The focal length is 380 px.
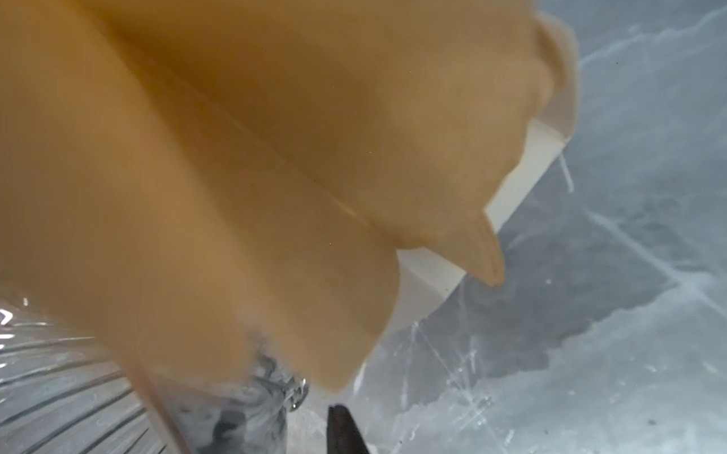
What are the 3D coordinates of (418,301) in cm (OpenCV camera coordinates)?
(1.5, 2.1, 12.4)

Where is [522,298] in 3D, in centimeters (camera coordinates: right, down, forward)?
(4.1, 1.8, 11.3)

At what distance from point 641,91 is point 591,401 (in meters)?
0.071

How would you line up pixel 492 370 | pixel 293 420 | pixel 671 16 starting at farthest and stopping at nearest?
1. pixel 293 420
2. pixel 492 370
3. pixel 671 16

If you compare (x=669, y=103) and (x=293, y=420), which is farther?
(x=293, y=420)

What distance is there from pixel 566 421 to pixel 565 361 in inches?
0.59

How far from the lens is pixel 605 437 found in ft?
0.363

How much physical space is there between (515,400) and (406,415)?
3.3 cm

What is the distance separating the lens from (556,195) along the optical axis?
0.108 metres

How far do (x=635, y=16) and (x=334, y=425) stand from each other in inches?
4.33

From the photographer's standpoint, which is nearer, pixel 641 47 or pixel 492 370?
pixel 641 47

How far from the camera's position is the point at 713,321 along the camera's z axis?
0.330 feet

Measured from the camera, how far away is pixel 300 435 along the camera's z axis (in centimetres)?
14.7

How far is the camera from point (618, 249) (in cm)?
10.5

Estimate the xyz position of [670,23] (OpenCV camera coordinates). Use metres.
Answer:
(0.065, -0.042, 0.096)

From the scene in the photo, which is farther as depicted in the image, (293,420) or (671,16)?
(293,420)

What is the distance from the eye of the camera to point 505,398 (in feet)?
0.388

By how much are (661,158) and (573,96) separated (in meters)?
0.022

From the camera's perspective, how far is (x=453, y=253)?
4.59 inches

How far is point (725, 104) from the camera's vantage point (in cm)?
9.5

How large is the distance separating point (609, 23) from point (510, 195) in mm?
42

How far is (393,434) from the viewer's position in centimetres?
13.3

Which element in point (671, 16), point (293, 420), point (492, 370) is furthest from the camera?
point (293, 420)
